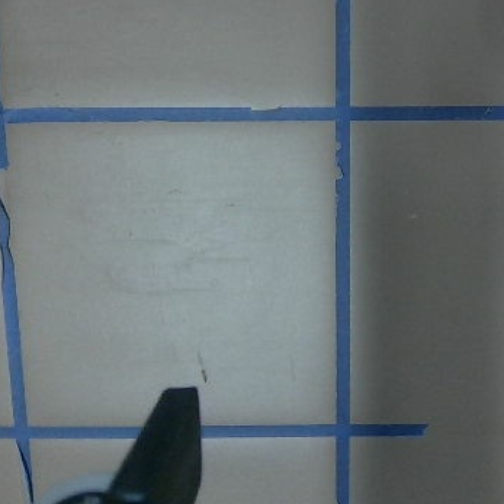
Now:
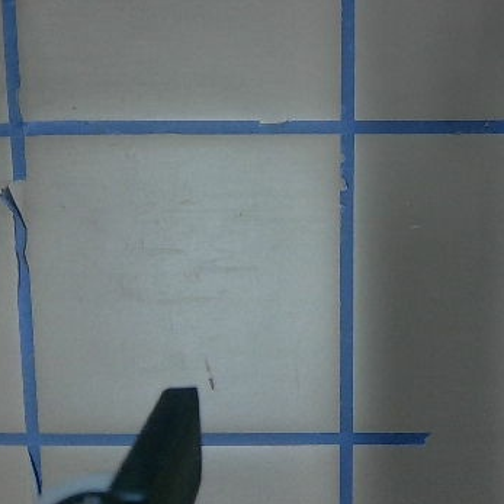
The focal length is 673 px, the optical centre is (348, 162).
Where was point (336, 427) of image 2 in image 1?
[332, 419]
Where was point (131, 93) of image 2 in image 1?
[116, 79]
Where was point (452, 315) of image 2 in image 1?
[451, 307]
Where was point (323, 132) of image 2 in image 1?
[317, 119]
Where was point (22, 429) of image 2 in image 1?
[10, 422]
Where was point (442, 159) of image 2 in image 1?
[441, 146]
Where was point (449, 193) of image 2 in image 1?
[448, 182]
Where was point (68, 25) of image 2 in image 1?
[49, 7]
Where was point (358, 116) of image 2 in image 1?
[353, 103]
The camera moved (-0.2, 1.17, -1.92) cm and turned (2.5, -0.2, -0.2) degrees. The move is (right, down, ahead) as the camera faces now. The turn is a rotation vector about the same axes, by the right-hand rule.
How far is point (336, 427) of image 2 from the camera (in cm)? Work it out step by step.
Match in image 1: (332, 419)
Lens distortion: small
Corrected for the turn = (332, 419) rotated by (-2.5, 0.2, 0.2) degrees = (333, 453)
Parallax in y = 453 - 427 = 26 px
Pixels from centre = 453 - 162 = 291 px
Depth = (focal length * move down - pixels from centre * move ahead) / parallax = (673 * 1.17 - 291 * (-1.92)) / 26 = (787.41 - (-558.72)) / 26 = 1346.13 / 26 = 51.8 cm
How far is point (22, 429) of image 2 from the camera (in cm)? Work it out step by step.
Match in image 1: (10, 422)
Lens distortion: small
Corrected for the turn = (10, 422) rotated by (-2.5, 0.2, 0.2) degrees = (6, 455)
Parallax in y = 455 - 429 = 26 px
Pixels from centre = 455 - 162 = 293 px
Depth = (focal length * move down - pixels from centre * move ahead) / parallax = (673 * 1.17 - 293 * (-1.92)) / 26 = (787.41 - (-562.56)) / 26 = 1349.97 / 26 = 51.9 cm
